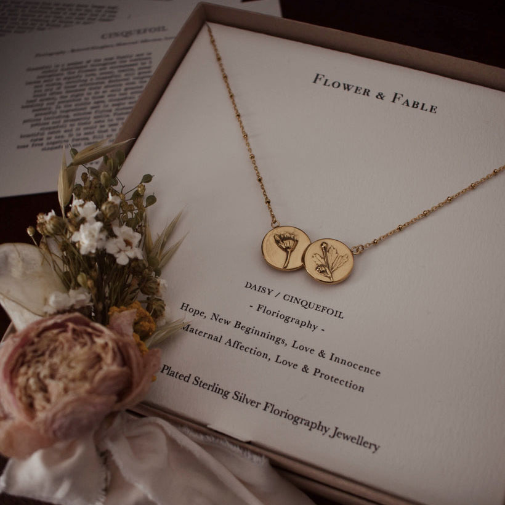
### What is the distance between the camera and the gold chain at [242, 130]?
Around 23.2 centimeters.

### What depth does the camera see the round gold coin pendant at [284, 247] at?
Maybe 20.9 centimeters.

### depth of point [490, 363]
Depth: 19.6 centimeters.

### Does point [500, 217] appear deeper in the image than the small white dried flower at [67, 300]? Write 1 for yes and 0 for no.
1

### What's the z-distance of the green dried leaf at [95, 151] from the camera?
Its depth is about 20.0 centimeters.

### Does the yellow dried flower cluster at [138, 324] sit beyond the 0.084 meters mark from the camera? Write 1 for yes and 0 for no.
1

